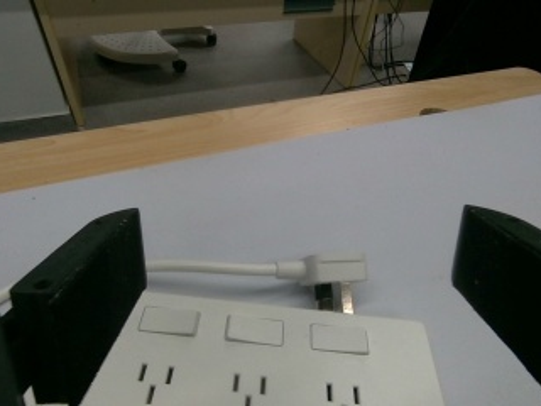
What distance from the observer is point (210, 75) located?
1.646 m

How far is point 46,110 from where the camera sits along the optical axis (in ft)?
4.096

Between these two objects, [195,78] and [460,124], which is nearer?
[460,124]

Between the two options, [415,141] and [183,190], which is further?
[415,141]

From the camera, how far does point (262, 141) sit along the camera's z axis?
37.5 cm

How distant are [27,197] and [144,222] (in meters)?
0.092

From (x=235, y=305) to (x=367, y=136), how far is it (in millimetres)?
233

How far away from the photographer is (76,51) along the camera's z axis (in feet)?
5.561

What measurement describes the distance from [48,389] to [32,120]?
4.889ft

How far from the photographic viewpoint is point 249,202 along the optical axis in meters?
0.285

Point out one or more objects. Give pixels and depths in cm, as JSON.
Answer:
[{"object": "power strip", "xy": [264, 362], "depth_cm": 17.7}, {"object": "plug", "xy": [333, 271], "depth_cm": 20.9}]

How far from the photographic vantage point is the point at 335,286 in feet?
0.711

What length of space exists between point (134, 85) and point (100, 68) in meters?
0.227

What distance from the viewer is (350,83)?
64.21 inches

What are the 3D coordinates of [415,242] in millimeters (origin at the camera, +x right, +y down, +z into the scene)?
(106, 29, 273)

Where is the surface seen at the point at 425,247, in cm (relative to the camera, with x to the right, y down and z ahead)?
(11.3, 3.3, 27.1)

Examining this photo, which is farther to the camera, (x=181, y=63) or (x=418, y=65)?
(x=181, y=63)

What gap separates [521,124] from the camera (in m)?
0.403
